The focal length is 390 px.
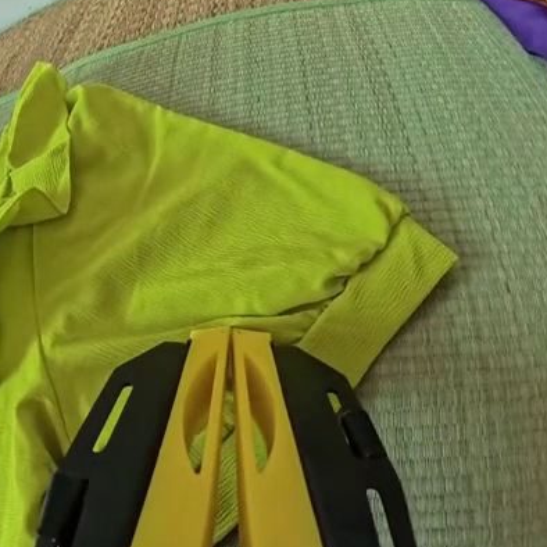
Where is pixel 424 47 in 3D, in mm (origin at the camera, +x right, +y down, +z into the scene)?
(137, -205, 314)

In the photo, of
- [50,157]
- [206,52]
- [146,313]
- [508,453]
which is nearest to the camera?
[508,453]

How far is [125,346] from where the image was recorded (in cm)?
22.0

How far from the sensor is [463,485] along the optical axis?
0.161 m

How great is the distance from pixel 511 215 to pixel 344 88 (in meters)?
0.163

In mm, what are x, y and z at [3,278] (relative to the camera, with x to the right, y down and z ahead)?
(-208, -4, 258)

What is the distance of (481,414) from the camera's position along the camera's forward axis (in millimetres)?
176

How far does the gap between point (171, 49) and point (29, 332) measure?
0.322 meters

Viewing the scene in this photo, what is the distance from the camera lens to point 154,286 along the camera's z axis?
238mm

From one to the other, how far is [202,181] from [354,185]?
0.346 ft

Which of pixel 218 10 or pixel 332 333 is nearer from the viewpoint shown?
pixel 332 333

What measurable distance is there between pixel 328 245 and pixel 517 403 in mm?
132

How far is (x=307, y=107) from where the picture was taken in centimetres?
29.9

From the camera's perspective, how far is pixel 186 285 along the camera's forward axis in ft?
0.768

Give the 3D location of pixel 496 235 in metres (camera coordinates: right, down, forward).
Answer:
(0.136, -0.027, 0.221)

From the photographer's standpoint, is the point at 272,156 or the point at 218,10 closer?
the point at 272,156

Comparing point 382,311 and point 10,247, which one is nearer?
point 382,311

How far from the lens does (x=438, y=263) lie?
20.4 cm

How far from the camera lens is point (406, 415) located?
18.2 centimetres

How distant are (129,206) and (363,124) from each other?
0.180 metres

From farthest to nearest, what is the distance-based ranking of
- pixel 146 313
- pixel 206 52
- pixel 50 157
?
pixel 206 52, pixel 50 157, pixel 146 313

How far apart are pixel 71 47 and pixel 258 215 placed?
0.431 m

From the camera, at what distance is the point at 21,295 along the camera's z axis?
0.832ft
